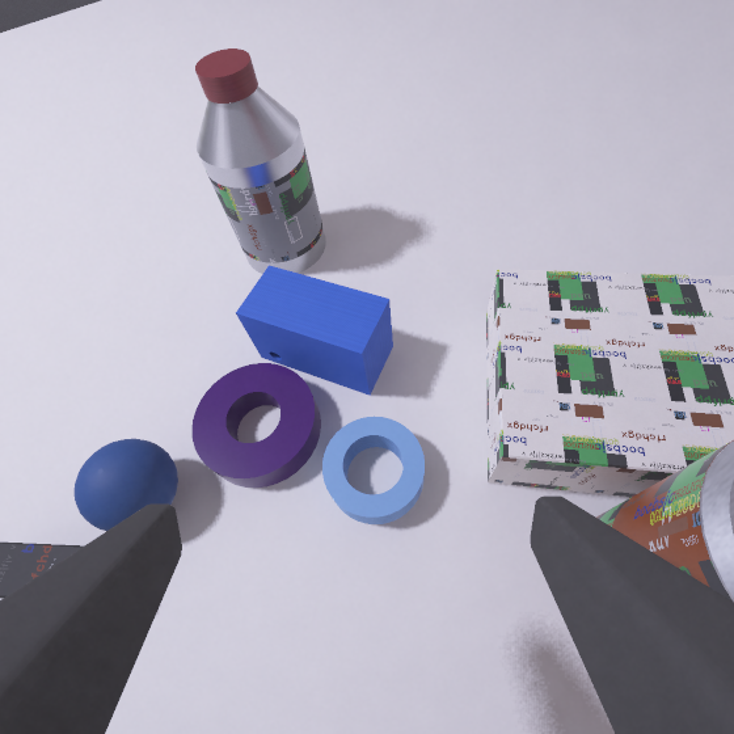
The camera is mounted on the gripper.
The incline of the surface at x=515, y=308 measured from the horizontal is 0°.
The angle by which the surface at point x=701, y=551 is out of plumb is 1°.
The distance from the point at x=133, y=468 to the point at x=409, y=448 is 14 cm.
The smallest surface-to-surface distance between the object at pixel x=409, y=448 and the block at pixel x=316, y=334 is 2 cm.
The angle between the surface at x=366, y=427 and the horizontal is 1°.
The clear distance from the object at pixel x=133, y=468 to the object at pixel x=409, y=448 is 8 cm.
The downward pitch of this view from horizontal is 59°.
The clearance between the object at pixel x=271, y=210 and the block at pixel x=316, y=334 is 4 cm.
